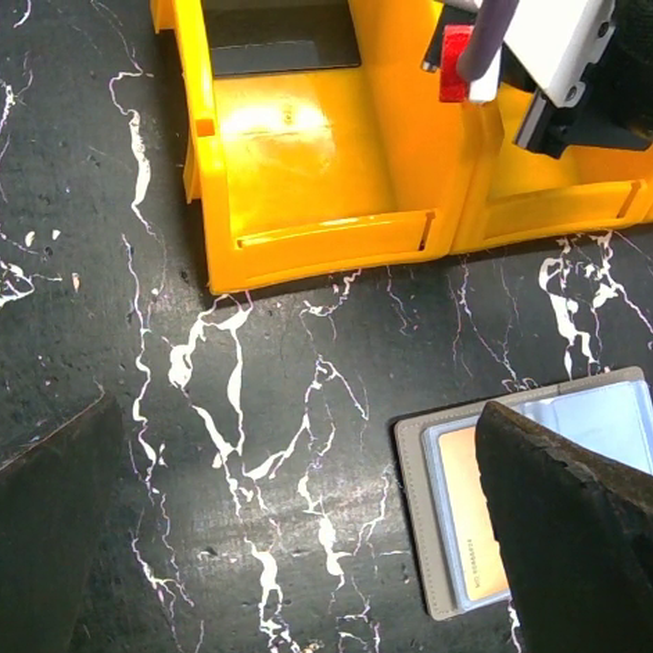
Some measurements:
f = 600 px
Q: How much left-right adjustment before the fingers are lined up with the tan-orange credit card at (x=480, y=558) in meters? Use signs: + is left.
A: -0.092
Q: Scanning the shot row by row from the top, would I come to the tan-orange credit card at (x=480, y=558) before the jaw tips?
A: no
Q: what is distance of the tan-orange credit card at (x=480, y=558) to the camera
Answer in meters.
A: 0.305
